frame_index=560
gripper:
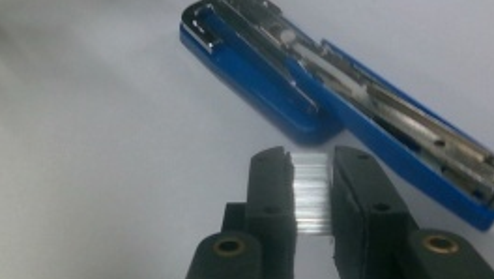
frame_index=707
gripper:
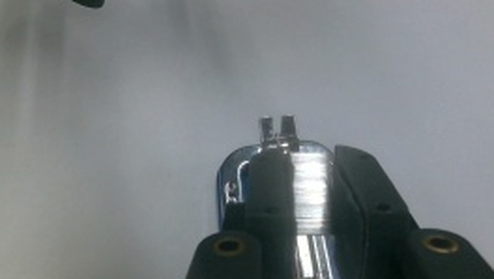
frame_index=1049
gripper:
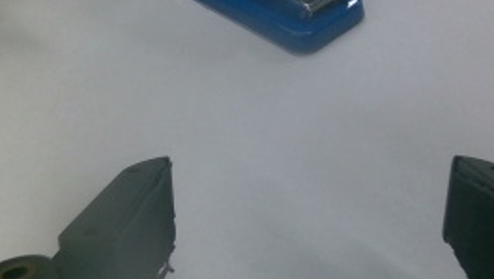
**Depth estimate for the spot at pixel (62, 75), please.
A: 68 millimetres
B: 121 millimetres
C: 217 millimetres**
C

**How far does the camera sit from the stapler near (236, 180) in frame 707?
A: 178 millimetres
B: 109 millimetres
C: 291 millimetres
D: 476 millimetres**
A

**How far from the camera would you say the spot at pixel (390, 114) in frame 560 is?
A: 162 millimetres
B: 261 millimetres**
A

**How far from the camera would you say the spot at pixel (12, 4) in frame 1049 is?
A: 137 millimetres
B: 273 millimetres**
B

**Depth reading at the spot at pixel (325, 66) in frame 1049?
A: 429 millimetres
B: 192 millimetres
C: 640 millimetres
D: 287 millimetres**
B

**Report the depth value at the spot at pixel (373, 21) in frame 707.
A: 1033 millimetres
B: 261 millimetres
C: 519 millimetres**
B

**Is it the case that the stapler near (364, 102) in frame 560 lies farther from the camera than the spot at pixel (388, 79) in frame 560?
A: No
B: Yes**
A

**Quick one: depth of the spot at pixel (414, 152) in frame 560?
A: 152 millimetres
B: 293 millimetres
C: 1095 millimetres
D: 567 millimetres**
A

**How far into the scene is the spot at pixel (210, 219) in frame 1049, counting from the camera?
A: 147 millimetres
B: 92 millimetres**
A

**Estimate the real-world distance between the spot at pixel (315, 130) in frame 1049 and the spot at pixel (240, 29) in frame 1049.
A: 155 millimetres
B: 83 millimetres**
B

